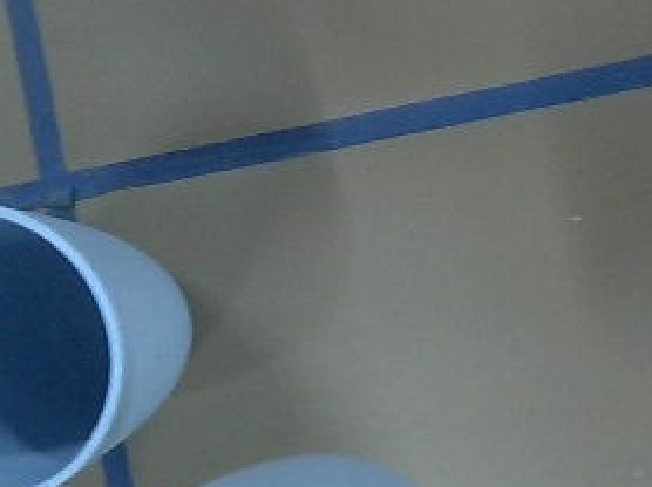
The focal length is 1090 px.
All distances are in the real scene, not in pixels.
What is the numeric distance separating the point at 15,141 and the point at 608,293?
0.212 metres

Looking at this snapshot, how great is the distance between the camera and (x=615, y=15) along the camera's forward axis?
1.184 feet

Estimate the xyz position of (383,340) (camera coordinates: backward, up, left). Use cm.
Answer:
(-37.5, -3.3, -2.0)

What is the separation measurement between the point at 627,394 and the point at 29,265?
0.205 meters

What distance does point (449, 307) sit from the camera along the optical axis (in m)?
0.371

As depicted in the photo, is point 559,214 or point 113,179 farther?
point 113,179

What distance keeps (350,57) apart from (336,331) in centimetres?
9.3

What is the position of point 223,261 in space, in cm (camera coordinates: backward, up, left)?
(-38.5, -0.6, 3.5)

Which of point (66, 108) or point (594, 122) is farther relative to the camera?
point (66, 108)

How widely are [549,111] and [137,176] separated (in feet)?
0.470

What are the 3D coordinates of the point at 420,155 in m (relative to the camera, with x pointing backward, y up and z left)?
(-0.373, 0.030, -0.032)

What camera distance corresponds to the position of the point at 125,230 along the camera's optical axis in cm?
39.2

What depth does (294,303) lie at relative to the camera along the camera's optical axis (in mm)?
381

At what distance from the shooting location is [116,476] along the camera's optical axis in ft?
1.291

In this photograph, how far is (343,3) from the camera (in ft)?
1.238

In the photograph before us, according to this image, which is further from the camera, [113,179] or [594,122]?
[113,179]

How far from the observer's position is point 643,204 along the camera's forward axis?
1.178 ft

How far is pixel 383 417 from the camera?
1.231 ft

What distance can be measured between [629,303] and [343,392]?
103mm

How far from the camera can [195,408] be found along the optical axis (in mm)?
388
